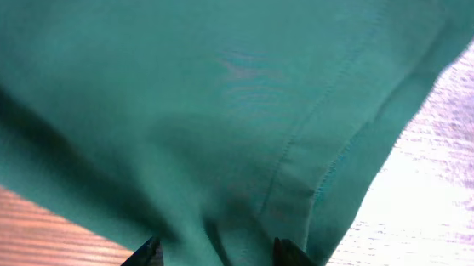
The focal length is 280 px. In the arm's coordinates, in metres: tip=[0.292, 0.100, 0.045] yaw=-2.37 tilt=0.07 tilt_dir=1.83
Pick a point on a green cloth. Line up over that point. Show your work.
Green cloth: at (190, 119)
Spot straight below the gripper: (228, 174)
Error right in the image ≈ -0.017 m
Error up in the image ≈ 0.028 m
Image right, in the arm's axes = (cos(yaw), sin(yaw)) = (cos(-2.37), sin(-2.37)) = (-0.717, -0.697)
Image up, in the arm's axes = (-sin(yaw), cos(yaw)) = (0.697, -0.717)
Move = error right · image right + error up · image up = -0.017 · (-0.717, -0.697) + 0.028 · (0.697, -0.717) = (0.032, -0.008) m
Goal = tip + move = (0.292, 0.100) + (0.032, -0.008) = (0.324, 0.092) m
Distance to move = √(0.032² + (-0.008)²) = 0.033 m
Lined up before the move (within 0.02 m)? 0.033 ≥ 0.02, so no
